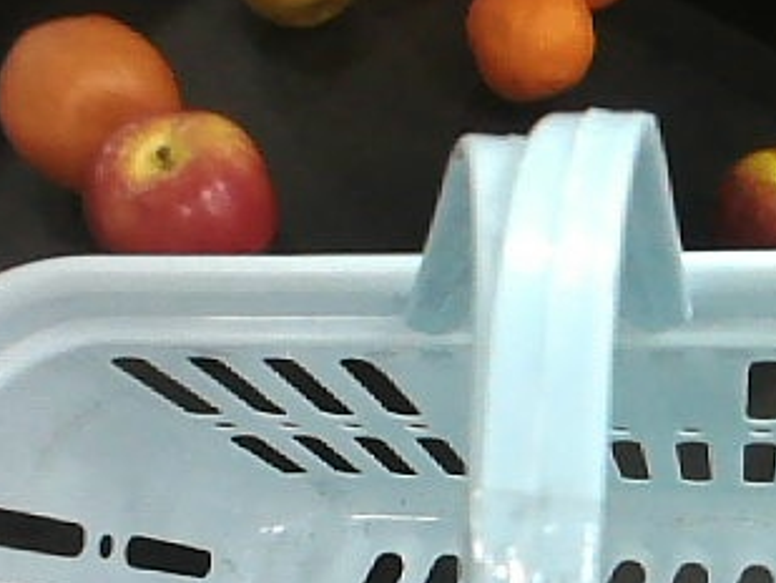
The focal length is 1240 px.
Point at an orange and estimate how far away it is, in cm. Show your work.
Location: (81, 76)
Endpoints: (10, 142), (143, 36)
Size in pixels = sqrt((143 - 10)^2 + (142 - 36)^2) = 170 px
Actual size: about 8.7 cm
Depth = focal length * actual size / size in pixels = 1240 * 8.7 / 170 = 63.5 cm
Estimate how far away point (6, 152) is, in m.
0.693
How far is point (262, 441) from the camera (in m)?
0.319
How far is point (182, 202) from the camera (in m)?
0.585
